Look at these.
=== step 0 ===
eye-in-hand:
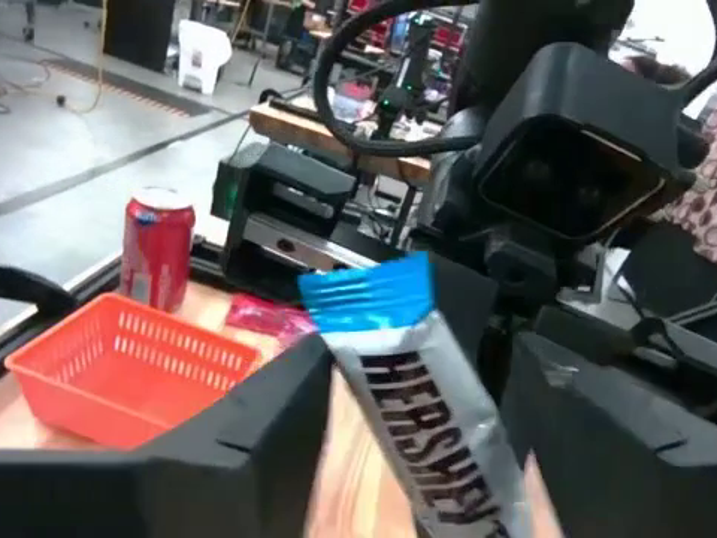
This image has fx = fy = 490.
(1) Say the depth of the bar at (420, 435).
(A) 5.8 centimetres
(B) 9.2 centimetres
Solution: (B) 9.2 centimetres
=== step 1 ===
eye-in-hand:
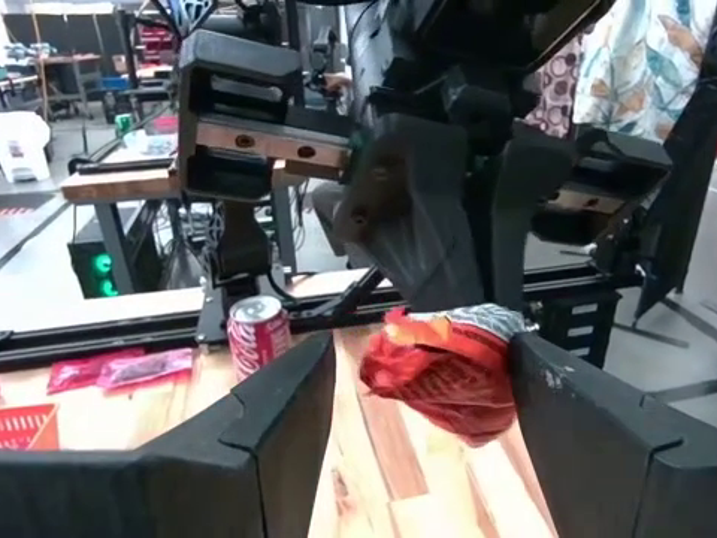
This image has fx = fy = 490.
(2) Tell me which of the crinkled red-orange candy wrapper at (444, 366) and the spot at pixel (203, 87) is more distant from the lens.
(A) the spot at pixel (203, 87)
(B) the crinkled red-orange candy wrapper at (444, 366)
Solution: (A) the spot at pixel (203, 87)
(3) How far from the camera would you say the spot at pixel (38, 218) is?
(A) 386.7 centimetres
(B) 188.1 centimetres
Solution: (A) 386.7 centimetres
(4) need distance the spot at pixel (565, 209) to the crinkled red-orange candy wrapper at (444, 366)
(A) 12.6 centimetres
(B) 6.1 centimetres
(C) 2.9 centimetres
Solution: (A) 12.6 centimetres
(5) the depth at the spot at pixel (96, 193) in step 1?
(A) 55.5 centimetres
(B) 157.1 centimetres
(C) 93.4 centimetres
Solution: (B) 157.1 centimetres
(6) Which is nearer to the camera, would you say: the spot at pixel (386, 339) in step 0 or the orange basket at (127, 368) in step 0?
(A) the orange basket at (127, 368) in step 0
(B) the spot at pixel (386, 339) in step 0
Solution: (B) the spot at pixel (386, 339) in step 0
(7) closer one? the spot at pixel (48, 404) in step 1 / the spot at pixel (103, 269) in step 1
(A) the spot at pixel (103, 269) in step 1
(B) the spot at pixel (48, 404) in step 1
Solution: (B) the spot at pixel (48, 404) in step 1
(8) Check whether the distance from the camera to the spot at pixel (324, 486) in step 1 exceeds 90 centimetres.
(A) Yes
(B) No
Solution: (B) No
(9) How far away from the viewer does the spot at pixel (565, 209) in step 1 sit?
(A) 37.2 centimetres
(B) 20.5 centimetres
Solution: (B) 20.5 centimetres
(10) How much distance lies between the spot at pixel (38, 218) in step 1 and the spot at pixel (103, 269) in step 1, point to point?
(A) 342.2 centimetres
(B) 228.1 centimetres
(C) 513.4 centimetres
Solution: (B) 228.1 centimetres
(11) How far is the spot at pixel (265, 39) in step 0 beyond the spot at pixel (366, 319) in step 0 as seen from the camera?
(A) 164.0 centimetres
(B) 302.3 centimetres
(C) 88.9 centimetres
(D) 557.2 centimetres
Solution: (D) 557.2 centimetres
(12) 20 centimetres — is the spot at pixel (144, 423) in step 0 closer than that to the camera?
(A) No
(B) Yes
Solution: (A) No
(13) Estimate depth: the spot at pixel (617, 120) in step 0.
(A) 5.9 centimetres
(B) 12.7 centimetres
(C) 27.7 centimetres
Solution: (B) 12.7 centimetres
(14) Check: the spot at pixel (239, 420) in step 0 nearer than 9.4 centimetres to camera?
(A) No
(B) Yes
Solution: (B) Yes
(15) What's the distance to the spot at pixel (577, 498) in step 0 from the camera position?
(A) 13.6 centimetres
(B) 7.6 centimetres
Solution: (B) 7.6 centimetres
